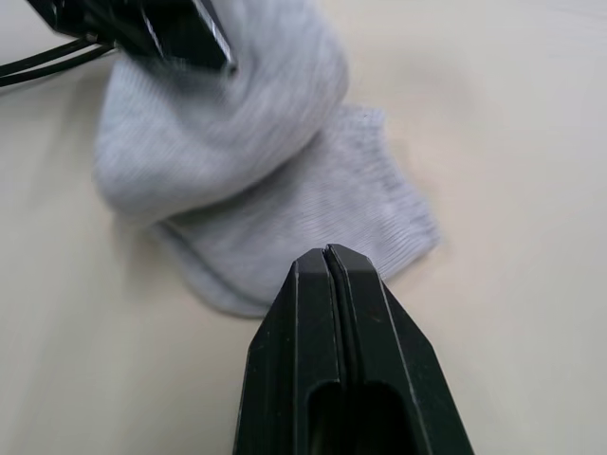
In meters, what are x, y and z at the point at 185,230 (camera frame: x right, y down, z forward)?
(-0.039, 0.002, 0.122)

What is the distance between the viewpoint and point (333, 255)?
0.085m

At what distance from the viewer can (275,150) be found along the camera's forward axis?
0.111 m

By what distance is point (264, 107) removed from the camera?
105mm

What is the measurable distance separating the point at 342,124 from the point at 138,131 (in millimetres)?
71

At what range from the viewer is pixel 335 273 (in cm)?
7.6

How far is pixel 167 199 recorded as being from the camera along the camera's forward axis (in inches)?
4.02

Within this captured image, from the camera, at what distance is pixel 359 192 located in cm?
12.6

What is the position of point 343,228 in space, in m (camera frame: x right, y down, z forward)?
(0.013, 0.002, 0.121)

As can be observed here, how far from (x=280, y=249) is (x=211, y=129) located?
41mm

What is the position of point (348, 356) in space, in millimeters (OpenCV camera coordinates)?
(7, 21, 59)

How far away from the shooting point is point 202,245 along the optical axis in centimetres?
11.9

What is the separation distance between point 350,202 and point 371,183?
1.1 centimetres

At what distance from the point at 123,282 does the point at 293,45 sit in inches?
3.73

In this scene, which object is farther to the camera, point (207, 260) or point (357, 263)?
point (207, 260)

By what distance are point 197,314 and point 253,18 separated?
89 millimetres

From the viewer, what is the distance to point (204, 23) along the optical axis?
10.2 cm

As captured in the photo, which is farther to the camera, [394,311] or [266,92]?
[266,92]

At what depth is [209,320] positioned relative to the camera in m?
0.112

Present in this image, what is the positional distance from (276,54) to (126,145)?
4.9cm
